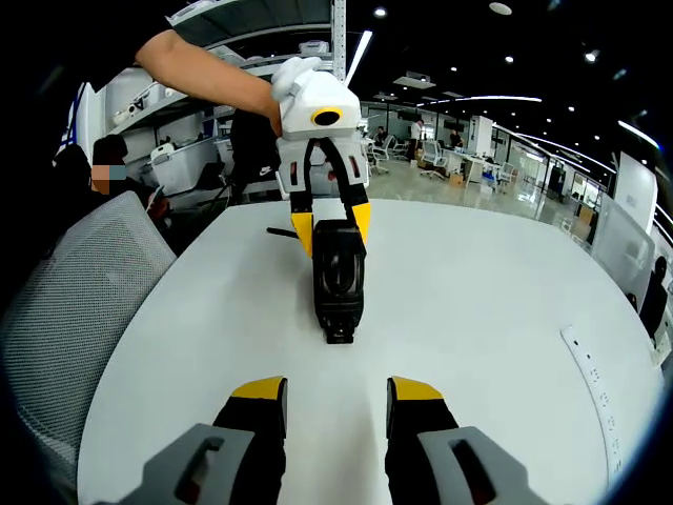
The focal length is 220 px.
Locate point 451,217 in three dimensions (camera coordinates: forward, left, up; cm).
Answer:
(48.4, -27.7, 12.6)

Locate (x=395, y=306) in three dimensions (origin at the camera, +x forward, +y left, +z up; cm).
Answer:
(24.6, -6.6, -4.4)

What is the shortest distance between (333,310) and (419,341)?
9.1 cm

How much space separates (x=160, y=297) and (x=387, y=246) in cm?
36.7

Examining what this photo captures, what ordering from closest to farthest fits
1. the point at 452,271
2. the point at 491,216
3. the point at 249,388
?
the point at 249,388
the point at 452,271
the point at 491,216

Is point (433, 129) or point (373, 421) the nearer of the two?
point (373, 421)

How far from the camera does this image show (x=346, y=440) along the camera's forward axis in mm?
127

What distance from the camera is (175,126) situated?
58.47 inches

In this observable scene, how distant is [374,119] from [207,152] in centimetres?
521.9

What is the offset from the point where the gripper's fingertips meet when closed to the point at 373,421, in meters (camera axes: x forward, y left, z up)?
(0.014, -0.023, -0.054)

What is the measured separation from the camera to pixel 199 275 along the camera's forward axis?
0.29 metres

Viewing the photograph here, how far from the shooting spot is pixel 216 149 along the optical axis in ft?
3.93

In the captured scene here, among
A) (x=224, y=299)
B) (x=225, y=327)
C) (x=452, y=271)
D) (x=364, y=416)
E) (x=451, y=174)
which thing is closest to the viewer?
(x=364, y=416)

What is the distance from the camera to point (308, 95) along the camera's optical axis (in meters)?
0.15

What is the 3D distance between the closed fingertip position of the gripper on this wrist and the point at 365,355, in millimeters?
72

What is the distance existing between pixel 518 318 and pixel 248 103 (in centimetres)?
44.4

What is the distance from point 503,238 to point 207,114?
9.601 feet

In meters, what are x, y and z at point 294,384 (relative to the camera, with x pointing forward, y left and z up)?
(0.167, 0.036, -0.097)

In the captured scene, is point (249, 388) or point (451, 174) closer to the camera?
point (249, 388)

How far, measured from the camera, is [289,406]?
0.15 meters

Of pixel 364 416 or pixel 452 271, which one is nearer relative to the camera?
pixel 364 416

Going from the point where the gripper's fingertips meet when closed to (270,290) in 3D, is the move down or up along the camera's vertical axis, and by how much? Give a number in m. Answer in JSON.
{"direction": "up", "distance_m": 0.034}

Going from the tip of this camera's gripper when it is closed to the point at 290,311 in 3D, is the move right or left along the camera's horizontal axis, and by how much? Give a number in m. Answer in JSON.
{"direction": "left", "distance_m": 0.057}

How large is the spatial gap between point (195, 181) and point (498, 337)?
4.998ft

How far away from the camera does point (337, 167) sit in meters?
0.23

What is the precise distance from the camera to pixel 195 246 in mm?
362

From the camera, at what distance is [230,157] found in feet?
3.46
